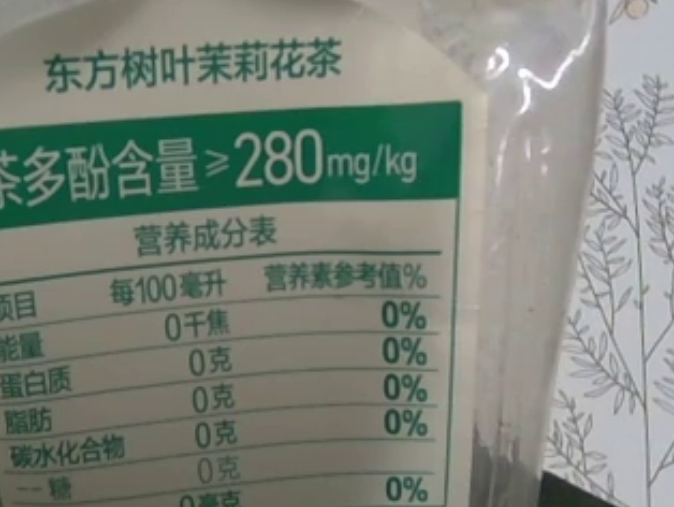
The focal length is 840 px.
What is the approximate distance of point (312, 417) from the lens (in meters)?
0.068

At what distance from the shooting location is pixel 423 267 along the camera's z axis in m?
0.066

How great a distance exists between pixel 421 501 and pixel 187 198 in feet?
0.107

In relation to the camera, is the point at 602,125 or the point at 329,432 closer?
the point at 329,432

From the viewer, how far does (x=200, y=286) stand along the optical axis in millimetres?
64

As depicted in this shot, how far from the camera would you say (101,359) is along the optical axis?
64 millimetres

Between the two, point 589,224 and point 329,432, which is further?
point 589,224

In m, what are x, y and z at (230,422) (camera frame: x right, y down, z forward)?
(-0.009, 0.014, 0.067)

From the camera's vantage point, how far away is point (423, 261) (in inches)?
2.61

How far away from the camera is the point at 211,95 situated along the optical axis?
0.060 meters

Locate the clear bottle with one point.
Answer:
(215, 218)

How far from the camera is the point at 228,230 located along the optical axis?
0.063 m

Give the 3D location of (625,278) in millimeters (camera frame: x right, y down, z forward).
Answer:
(103, 9, 314)

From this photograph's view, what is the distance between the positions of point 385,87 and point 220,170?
14 millimetres

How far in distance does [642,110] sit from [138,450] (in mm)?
290

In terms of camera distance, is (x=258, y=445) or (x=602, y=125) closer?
(x=258, y=445)

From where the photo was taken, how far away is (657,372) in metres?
0.308

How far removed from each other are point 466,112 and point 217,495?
0.119 ft
